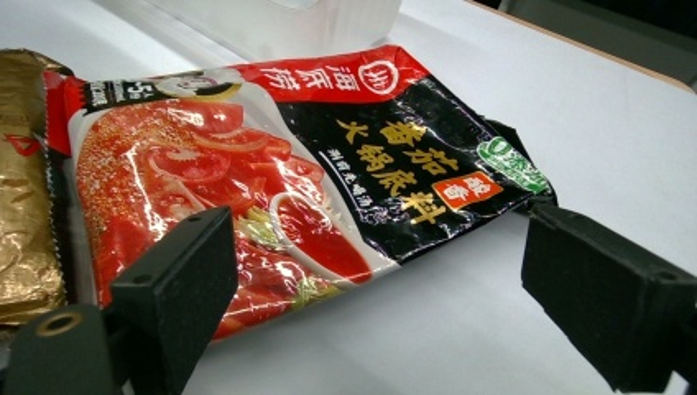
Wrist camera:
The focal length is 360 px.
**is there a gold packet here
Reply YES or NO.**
YES

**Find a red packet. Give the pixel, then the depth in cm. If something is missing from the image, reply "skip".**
[272, 165], 16 centimeters

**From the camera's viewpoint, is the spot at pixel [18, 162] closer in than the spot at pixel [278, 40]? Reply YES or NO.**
YES

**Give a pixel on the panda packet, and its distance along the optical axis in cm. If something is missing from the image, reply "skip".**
skip

